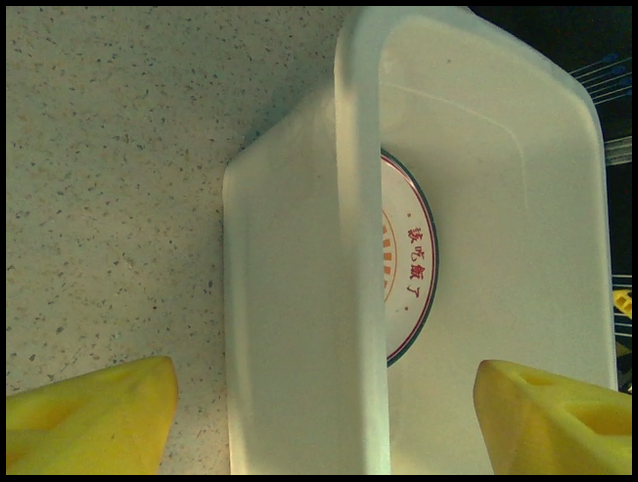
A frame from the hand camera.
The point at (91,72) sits 23.9 cm from the camera.
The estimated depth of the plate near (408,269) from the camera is 33.7 cm.
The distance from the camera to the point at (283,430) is 20.3 cm.
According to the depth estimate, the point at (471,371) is 32.8 cm from the camera.
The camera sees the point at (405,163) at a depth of 33.6 cm.
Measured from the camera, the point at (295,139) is 19.2 cm away.
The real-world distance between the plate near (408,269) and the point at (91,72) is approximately 27.7 cm.
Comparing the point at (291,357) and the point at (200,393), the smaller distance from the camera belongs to the point at (291,357).
